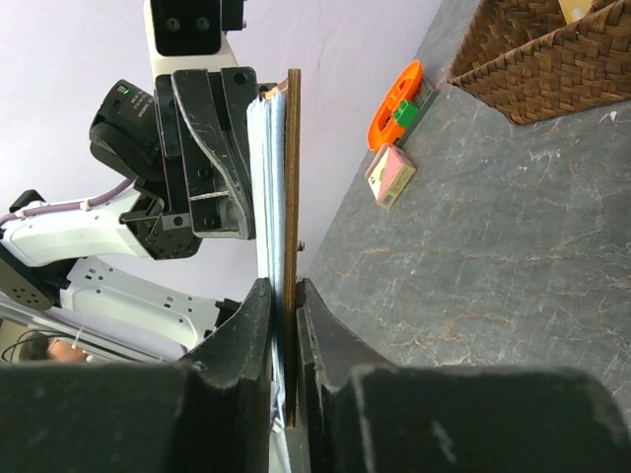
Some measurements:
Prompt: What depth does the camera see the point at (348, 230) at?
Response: 70.8 centimeters.

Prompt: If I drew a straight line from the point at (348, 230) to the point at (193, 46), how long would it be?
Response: 47.3 centimeters.

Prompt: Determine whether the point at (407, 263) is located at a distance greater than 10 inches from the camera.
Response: Yes.

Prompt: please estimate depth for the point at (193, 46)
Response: 26.6 centimeters.

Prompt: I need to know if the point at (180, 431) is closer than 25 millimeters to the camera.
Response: No.

